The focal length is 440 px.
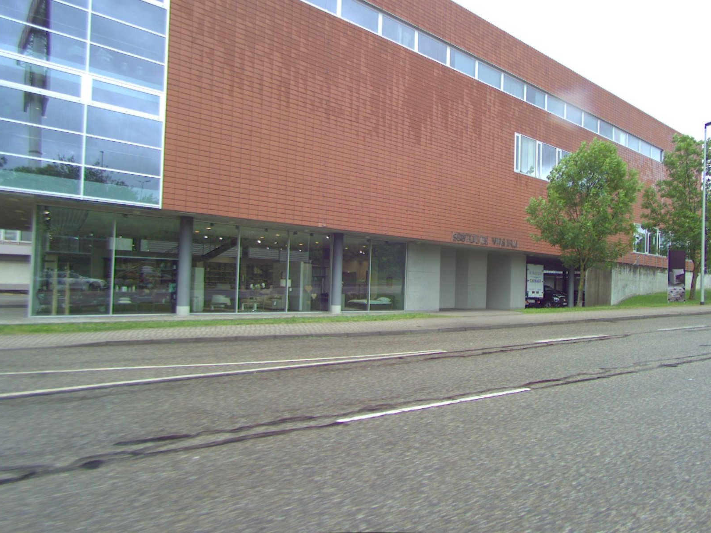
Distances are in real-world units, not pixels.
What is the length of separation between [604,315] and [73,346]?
17.9 meters

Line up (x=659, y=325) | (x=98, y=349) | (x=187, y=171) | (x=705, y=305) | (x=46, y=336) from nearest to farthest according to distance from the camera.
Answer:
(x=98, y=349)
(x=46, y=336)
(x=659, y=325)
(x=187, y=171)
(x=705, y=305)

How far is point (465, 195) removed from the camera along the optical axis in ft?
86.2

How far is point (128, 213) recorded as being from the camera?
771 inches

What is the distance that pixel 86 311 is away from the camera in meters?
17.3

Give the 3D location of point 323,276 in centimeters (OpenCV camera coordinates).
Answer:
(-200, 63, 2796)

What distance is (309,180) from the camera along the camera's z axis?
20357 mm

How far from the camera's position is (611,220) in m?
21.6

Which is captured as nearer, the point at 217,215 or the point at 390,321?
the point at 390,321

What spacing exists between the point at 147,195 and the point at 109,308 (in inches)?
181

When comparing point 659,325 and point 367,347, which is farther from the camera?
point 659,325

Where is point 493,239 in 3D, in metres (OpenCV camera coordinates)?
(8.83, -1.65, 27.68)

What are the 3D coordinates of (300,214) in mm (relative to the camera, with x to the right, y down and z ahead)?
(-2476, -2273, 20008)

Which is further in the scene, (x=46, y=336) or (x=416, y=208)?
(x=416, y=208)

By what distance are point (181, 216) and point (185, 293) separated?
121 inches

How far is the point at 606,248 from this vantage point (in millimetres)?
23479

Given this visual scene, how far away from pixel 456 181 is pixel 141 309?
17799mm

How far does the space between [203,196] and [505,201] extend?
19.4m

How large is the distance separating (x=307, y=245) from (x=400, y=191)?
46.2ft

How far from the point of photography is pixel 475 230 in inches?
1054

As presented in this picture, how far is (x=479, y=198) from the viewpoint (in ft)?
88.3

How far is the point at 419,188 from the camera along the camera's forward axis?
24.2 metres

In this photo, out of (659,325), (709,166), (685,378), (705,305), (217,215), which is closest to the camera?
(685,378)
